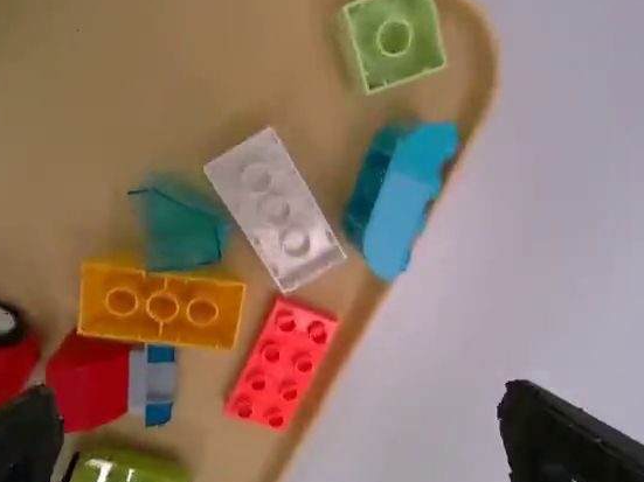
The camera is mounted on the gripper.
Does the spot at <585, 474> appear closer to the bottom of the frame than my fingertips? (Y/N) Y.
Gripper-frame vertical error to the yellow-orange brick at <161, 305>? It's 3.1 centimetres down in the gripper's frame.
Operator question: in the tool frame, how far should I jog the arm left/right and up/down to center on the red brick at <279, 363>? You'd move 0.1 centimetres left and 7.0 centimetres down.
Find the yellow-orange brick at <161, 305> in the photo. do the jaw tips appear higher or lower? The jaw tips are lower in the photo.
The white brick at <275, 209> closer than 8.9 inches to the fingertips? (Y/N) Y.
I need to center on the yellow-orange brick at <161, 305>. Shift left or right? I'd say left.
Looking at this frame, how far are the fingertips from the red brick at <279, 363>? roughly 11.7 centimetres
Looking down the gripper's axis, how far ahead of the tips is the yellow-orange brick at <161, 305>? The yellow-orange brick at <161, 305>: 8.5 centimetres.
